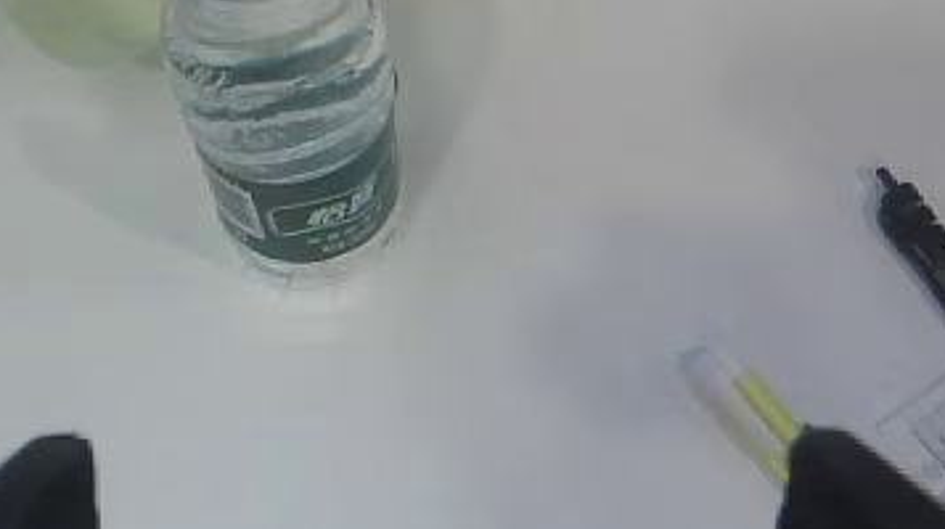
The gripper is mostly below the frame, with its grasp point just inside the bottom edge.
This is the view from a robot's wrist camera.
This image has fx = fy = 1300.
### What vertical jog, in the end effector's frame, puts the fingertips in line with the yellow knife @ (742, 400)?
13.2 cm down.

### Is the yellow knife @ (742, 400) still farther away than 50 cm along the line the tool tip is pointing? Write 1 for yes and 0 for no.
0

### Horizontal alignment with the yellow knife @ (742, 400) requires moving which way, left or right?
Right.

